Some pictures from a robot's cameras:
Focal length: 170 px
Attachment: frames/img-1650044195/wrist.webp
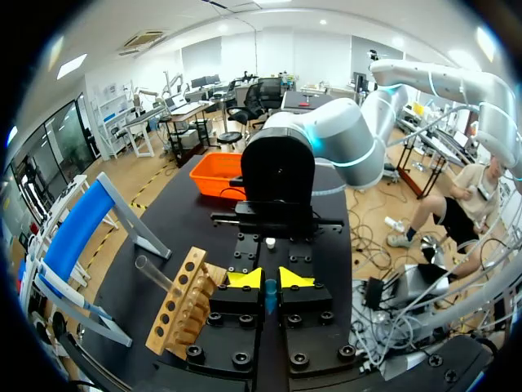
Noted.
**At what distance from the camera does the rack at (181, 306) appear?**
25.1 centimetres

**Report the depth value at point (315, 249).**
42.2 centimetres

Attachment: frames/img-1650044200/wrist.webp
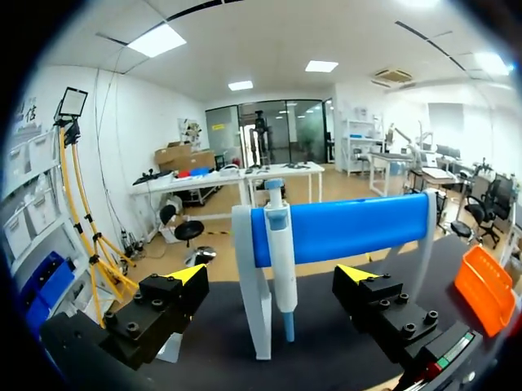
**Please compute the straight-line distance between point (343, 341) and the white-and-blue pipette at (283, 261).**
25.7 centimetres

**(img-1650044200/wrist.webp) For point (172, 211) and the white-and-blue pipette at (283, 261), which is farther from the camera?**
Point (172, 211)

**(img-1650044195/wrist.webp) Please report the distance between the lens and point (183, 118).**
153.1 centimetres

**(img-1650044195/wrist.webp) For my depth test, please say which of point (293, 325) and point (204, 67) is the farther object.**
Point (204, 67)

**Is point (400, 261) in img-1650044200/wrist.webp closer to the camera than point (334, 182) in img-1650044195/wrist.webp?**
Yes

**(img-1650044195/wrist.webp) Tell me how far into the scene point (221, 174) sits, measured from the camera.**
64.1 centimetres

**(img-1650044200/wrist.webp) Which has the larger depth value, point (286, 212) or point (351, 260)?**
Point (351, 260)

